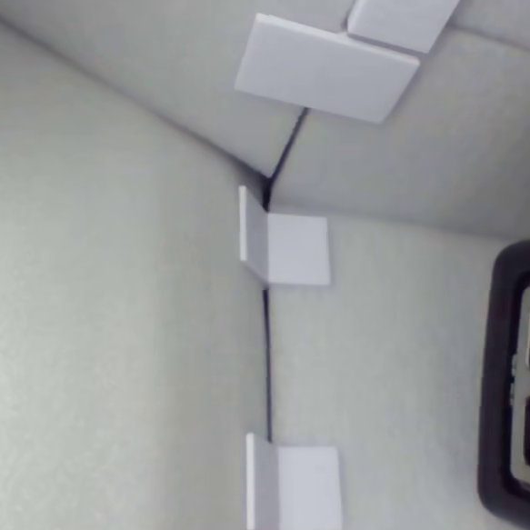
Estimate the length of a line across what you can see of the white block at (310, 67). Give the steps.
Actual span ~ 12.2 cm
Edge pixels: (245, 50), (402, 91)
Span in pixels = sqrt((402 - 245)**2 + (91 - 50)**2) = 162 px
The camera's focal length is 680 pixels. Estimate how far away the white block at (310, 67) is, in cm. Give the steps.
Depth = focal length * actual span / span in pixels = 680 * 12.2 / 162 = 51.2 cm
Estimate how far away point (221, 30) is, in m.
0.460
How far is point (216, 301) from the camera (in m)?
0.552
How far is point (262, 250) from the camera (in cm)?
63.0
